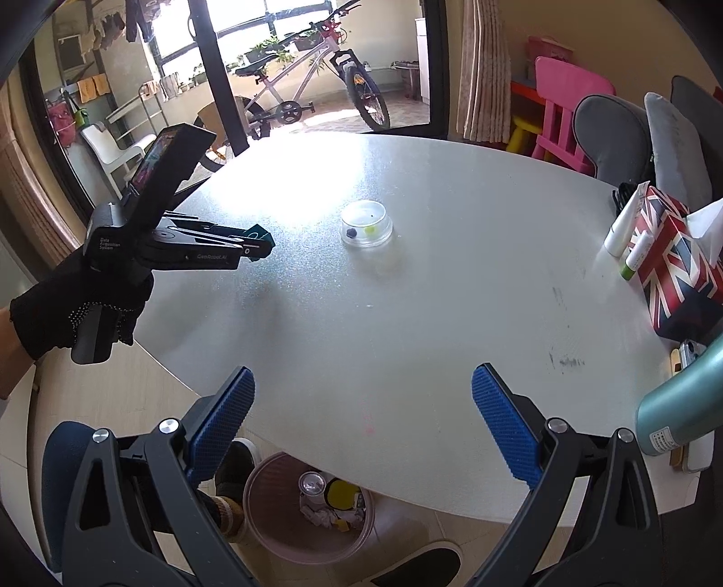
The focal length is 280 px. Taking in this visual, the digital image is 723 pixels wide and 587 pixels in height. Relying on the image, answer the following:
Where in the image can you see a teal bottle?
(678, 406)

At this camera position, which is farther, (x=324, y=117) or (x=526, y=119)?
(x=324, y=117)

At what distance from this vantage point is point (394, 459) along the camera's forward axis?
167 millimetres

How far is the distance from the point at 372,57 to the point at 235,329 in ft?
9.431

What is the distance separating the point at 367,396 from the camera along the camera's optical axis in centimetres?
20.0

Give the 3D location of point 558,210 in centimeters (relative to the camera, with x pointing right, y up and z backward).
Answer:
(27.7, 11.6, -30.7)

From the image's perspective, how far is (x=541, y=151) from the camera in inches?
35.09

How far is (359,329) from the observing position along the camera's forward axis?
237 millimetres

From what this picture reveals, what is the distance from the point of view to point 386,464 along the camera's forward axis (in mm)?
166

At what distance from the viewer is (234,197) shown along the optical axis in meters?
0.421

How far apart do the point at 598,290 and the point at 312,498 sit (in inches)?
25.20

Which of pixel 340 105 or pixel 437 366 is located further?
pixel 340 105

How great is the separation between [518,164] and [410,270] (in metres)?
0.321

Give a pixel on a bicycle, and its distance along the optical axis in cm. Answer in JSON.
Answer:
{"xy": [289, 112], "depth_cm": 131.1}

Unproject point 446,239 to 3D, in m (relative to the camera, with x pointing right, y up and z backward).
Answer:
(0.093, 0.059, -0.292)

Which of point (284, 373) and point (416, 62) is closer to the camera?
point (284, 373)

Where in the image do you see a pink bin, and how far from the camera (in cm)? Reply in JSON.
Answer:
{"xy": [312, 508], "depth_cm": 47.5}

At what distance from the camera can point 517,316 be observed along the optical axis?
22.2 cm

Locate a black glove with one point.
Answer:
(76, 311)

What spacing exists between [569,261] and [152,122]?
10.536ft

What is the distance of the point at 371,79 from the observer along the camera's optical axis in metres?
1.314
